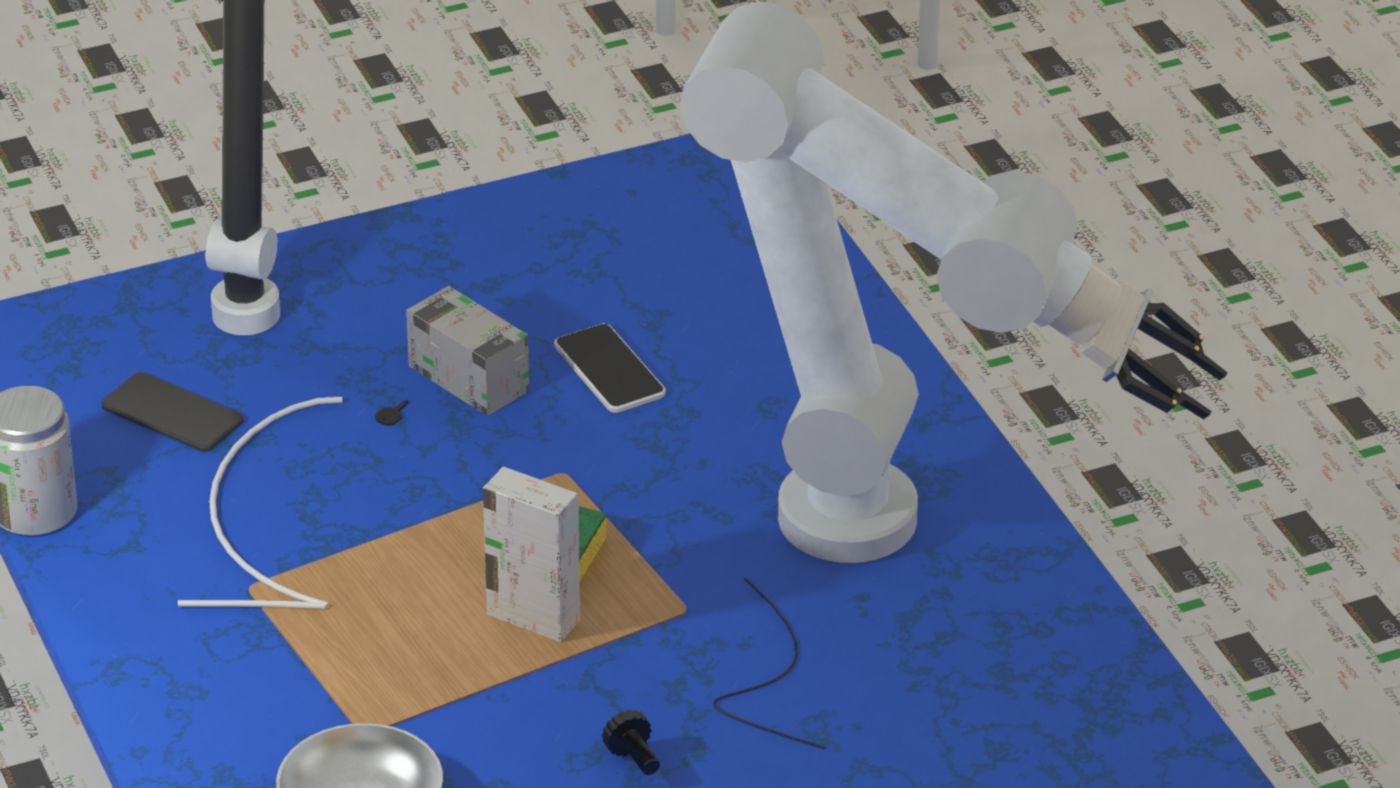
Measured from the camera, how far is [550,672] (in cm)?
460.3

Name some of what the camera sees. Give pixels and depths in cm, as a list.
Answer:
- box (468,350): 489.5 cm
- jar (35,462): 470.3 cm

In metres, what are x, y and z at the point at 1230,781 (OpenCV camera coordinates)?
(0.513, 0.375, 4.481)

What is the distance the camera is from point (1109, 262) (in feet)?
20.261

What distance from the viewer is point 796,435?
466.5 centimetres

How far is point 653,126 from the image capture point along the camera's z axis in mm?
6423

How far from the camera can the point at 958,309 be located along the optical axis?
14.697 ft

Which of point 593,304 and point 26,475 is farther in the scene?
point 593,304

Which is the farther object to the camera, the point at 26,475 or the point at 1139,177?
the point at 1139,177

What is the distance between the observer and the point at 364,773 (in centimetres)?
447.8

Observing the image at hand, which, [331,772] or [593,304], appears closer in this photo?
[331,772]

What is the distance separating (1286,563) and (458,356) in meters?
1.268

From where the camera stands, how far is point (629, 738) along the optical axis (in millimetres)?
4479

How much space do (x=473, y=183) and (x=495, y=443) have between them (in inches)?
57.72

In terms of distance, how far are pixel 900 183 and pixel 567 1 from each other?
2.280 m

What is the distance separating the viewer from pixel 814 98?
4.457m

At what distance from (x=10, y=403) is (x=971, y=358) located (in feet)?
5.469

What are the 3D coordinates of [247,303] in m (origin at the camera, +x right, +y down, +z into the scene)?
(-0.491, -0.098, 5.024)
